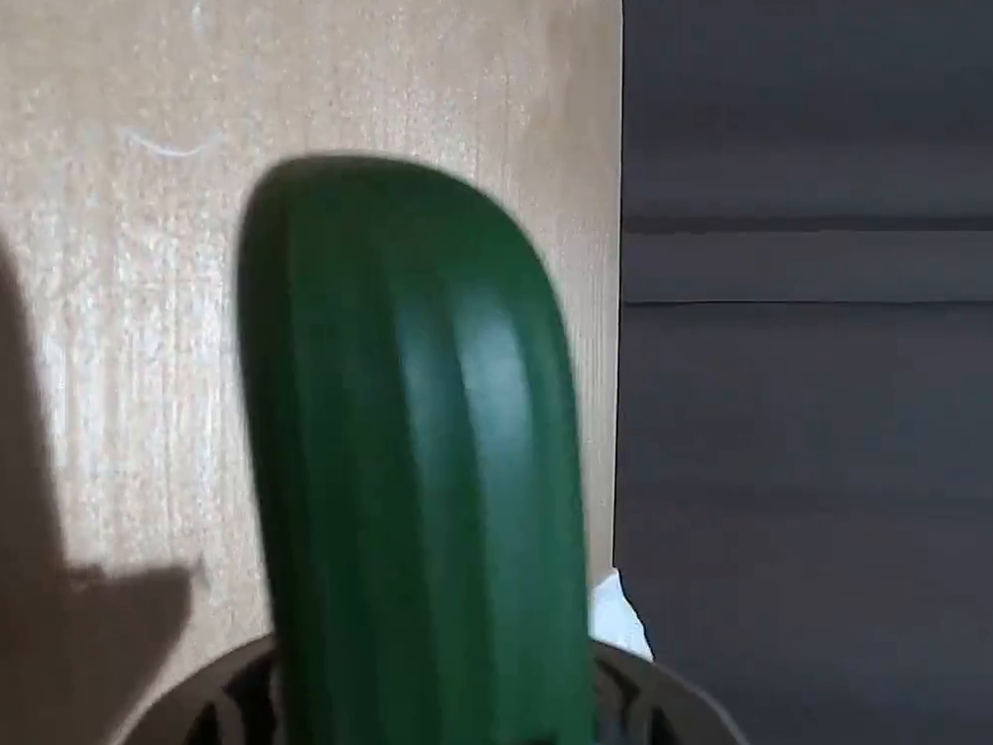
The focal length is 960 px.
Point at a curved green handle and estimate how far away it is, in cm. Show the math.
Pixel: (402, 332)
Opposite edges: (256, 487), (579, 465)
Size in pixels = √((579 - 256)² + (487 - 465)²) = 324 px
True size ≈ 2.8 cm
Distance = focal length · true size / size in pixels = 960 · 2.8 / 324 = 8.3 cm
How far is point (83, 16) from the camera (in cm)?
10.9
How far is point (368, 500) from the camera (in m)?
0.08
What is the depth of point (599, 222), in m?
0.39
